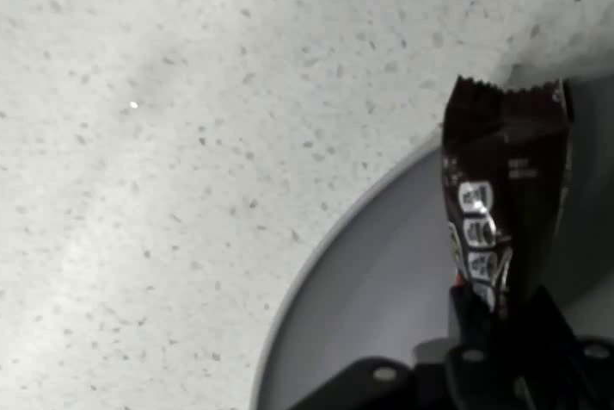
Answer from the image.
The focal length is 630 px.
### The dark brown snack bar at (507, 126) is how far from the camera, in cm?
Approx. 14.0 cm

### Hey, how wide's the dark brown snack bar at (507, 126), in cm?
Approx. 2.7 cm

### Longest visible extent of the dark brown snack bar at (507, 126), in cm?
Approx. 5.2 cm

